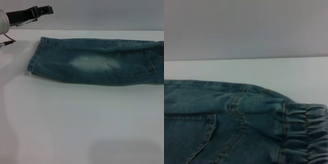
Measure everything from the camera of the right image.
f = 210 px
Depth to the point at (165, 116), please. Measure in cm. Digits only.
31.8

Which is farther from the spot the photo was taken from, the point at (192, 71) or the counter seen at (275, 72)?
point at (192, 71)

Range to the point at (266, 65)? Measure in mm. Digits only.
341

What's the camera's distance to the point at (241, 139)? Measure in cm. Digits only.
25.8

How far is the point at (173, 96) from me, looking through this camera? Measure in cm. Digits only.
34.2

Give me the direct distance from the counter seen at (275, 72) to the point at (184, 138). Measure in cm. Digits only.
16.5

